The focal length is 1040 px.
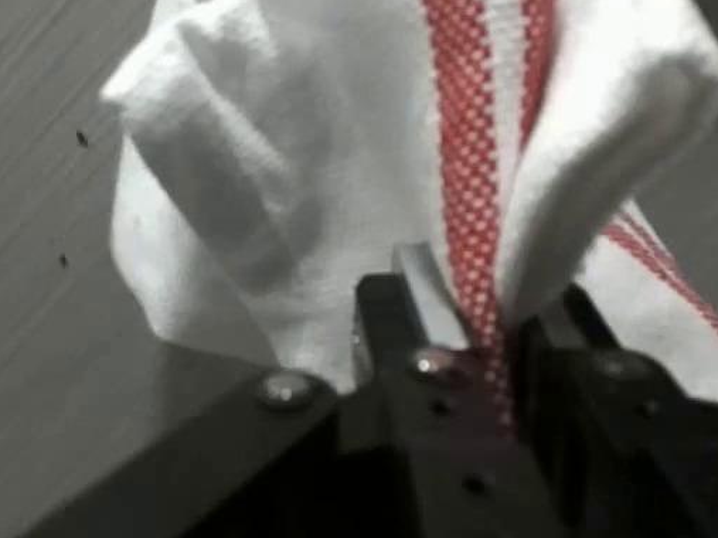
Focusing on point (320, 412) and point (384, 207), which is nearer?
point (320, 412)

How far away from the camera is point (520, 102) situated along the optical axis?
0.144 meters

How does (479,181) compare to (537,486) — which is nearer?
(537,486)

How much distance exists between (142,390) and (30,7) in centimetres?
12.0

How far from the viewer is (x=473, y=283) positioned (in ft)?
0.487

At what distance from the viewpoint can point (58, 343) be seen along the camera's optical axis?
31.5 cm

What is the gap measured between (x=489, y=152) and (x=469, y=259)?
0.015 meters

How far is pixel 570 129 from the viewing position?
13.9cm

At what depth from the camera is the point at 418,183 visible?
0.160m

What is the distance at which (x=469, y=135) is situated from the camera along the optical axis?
0.478ft

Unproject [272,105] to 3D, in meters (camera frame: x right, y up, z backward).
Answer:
(-0.014, 0.026, -0.161)

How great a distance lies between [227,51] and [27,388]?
19.4 centimetres

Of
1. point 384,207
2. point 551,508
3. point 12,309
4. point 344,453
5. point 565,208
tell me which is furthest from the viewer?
point 12,309

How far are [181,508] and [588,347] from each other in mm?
64

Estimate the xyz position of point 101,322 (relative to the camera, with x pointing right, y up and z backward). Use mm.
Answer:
(-79, -16, -314)

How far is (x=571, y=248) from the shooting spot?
0.482 feet

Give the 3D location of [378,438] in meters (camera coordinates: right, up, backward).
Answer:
(0.002, -0.020, -0.123)

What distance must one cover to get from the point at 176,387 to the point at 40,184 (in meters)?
0.075

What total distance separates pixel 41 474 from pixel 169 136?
19.7cm

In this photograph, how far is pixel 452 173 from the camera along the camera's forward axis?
5.83 inches

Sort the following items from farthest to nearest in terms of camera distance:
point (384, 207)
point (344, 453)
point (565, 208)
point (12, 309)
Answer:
point (12, 309) > point (384, 207) > point (565, 208) > point (344, 453)

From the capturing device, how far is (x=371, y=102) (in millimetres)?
158

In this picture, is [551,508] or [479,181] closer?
[551,508]
